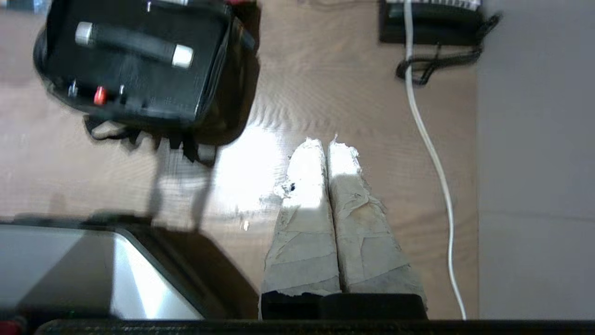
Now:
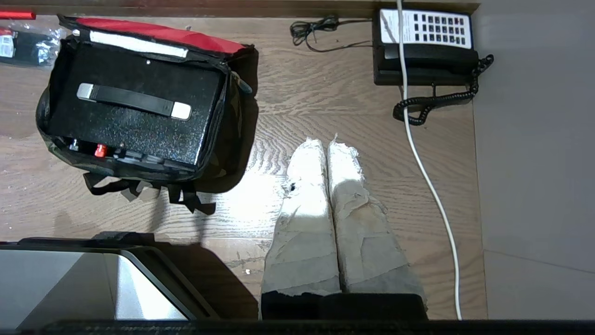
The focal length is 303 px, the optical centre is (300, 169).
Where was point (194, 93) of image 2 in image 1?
[196, 37]
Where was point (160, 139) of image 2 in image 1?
[161, 83]
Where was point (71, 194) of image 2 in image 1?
[70, 142]
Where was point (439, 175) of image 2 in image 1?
[439, 136]
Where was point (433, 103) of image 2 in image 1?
[437, 62]
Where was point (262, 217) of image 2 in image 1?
[261, 171]
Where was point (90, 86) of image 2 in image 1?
[89, 25]
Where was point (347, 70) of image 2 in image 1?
[352, 27]
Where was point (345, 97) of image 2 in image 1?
[348, 55]
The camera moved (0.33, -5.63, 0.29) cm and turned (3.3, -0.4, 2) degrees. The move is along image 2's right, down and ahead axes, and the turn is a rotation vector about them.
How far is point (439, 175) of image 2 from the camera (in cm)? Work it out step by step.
Same point in image 1: (439, 136)
Lens distortion: small
Without the rotation = (439, 136) rotated by (-3.3, 0.4, -2) degrees = (440, 149)
Disparity in y = 149 - 175 = -26 px
Pixels from centre = 149 - 169 = -20 px
Depth = (focal length * move down - pixels from centre * move ahead) / disparity = (303 * (-5.63) - (-20) * 0.29) / (-26) = (-1705.89 - (-5.8)) / (-26) = -1700.09 / (-26) = 65.4 cm
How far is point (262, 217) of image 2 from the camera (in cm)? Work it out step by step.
Same point in image 1: (261, 171)
Lens distortion: small
Without the rotation = (261, 171) rotated by (-3.3, 0.4, -2) degrees = (263, 190)
Disparity in y = 190 - 217 = -27 px
Pixels from centre = 190 - 169 = 21 px
Depth = (focal length * move down - pixels from centre * move ahead) / disparity = (303 * (-5.63) - 21 * 0.29) / (-27) = (-1705.89 - 6.09) / (-27) = -1711.98 / (-27) = 63.4 cm
